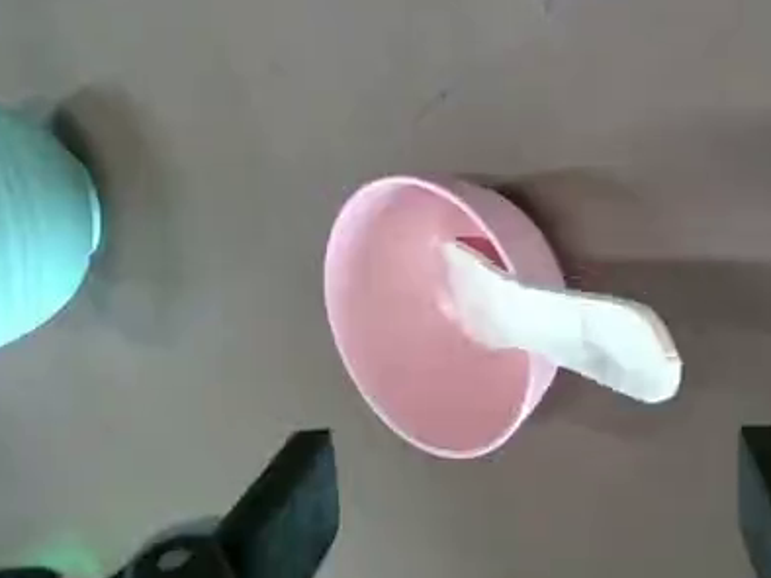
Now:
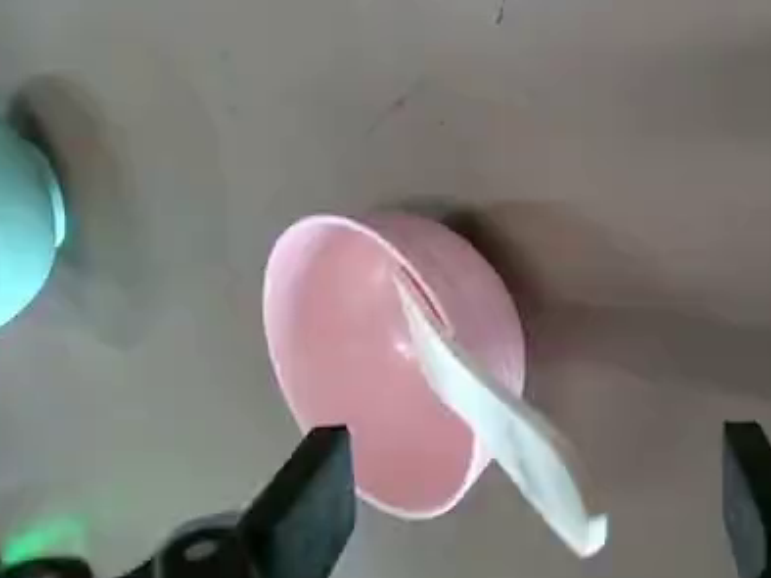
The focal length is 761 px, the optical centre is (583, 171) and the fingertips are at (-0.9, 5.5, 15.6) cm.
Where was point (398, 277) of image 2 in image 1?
[450, 237]
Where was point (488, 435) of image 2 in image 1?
[551, 348]
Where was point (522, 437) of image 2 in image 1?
[594, 319]
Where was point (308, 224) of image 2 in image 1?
[377, 185]
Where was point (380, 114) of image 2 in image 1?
[426, 105]
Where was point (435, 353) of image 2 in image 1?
[489, 295]
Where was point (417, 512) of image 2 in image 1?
[465, 451]
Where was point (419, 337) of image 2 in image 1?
[468, 292]
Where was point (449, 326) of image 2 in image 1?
[506, 266]
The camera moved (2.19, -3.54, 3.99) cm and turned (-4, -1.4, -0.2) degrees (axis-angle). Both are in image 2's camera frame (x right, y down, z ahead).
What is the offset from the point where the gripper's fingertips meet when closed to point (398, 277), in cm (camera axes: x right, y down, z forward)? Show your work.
Same point in image 1: (450, 237)
Lens distortion: small
Without the rotation = (450, 237) rotated by (4, 1.4, 0.2) degrees = (469, 183)
Disparity in y = 183 - 277 = -94 px
Pixels from centre = 183 - 171 = 12 px
Depth = (focal length * move down - pixels from centre * move ahead) / disparity = (761 * (-3.54) - 12 * 3.99) / (-94) = (-2693.94 - 47.88) / (-94) = -2741.82 / (-94) = 29.2 cm
Right of the camera = (x - centre x) * depth / focal length = (398 - 583) * 29.2 / 761 = -7.1 cm
Down from the camera = (y - centre y) * depth / focal length = (277 - 171) * 29.2 / 761 = 4.1 cm
Offset = (right, down, depth) - fingertips = (-7.1, 4.1, 29.2) - (-0.9, 5.5, 15.6) = (-6.2, -1.4, 13.6) cm
Is that point where the fingertips would close? no
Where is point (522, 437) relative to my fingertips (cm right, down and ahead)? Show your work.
Same point in image 1: (594, 319)
Lens distortion: small
Without the rotation = (594, 319) rotated by (4, 1.4, 0.2) degrees = (612, 265)
Disparity in y = 265 - 437 = -172 px
Pixels from centre = 265 - 171 = 94 px
Depth = (focal length * move down - pixels from centre * move ahead) / disparity = (761 * (-3.54) - 94 * 3.99) / (-172) = (-2693.94 - 375.06) / (-172) = -3069 / (-172) = 17.8 cm
Right of the camera = (x - centre x) * depth / focal length = (522 - 583) * 17.8 / 761 = -1.4 cm
Down from the camera = (y - centre y) * depth / focal length = (437 - 171) * 17.8 / 761 = 6.2 cm
Offset = (right, down, depth) - fingertips = (-1.4, 6.2, 17.8) - (-0.9, 5.5, 15.6) = (-0.5, 0.7, 2.2) cm
Is that point where the fingertips would close? no
